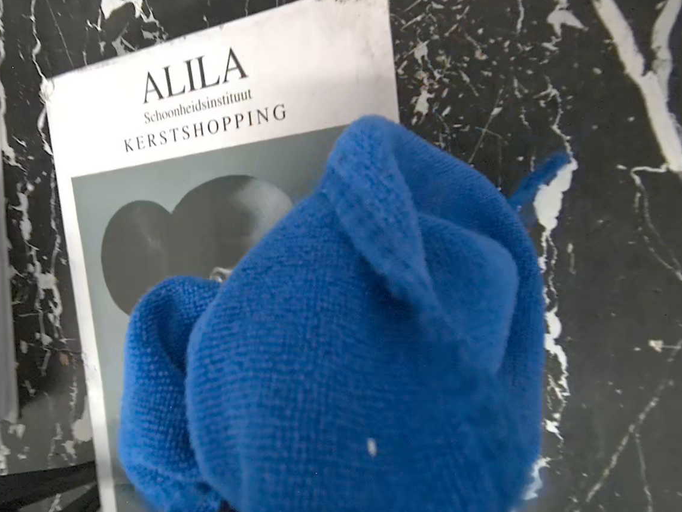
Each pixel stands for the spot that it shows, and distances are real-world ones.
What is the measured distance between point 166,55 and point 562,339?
0.238 m

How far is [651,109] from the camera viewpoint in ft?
0.598

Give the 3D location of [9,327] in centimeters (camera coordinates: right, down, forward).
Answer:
(-22.4, 4.5, 24.4)

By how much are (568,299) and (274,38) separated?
0.180m

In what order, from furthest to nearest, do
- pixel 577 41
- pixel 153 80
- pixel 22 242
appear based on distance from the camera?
1. pixel 22 242
2. pixel 153 80
3. pixel 577 41

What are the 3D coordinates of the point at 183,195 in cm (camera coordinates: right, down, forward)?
(-8.8, -3.1, 21.2)

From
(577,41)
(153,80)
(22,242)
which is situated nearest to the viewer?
(577,41)

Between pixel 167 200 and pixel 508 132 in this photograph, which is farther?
pixel 167 200

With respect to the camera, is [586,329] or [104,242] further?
[104,242]

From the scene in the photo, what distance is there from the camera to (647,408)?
19.8 cm

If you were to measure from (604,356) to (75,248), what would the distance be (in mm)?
284

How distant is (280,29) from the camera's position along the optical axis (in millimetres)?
197

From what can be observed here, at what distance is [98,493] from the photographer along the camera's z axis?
8.85 inches

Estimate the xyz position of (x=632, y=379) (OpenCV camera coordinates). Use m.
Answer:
(0.124, 0.049, 0.198)

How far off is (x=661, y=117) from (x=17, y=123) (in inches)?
13.35

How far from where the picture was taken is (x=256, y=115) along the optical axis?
0.666 feet

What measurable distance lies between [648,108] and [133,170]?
247 mm

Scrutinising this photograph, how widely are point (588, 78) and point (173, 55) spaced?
0.654 feet

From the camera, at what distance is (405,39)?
7.51 inches

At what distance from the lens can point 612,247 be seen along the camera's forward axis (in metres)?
0.191

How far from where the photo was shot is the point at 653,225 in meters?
0.188

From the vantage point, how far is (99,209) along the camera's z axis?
0.224m
